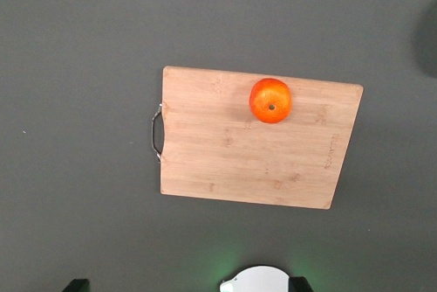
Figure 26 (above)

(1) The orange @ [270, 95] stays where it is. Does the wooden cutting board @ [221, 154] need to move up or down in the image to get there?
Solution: up
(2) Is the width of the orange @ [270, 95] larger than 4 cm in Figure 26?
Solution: yep
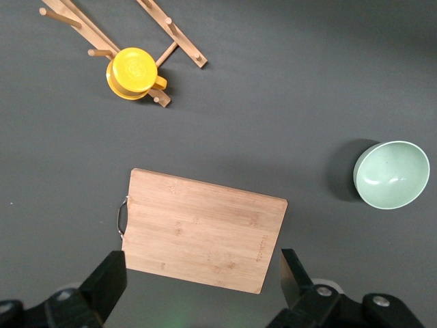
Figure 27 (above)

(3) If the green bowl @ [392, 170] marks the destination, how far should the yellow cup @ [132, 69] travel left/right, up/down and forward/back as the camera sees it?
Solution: right: 48.3 cm, down: 15.5 cm and forward: 13.2 cm
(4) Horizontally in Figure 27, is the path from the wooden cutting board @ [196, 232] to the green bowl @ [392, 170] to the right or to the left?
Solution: right
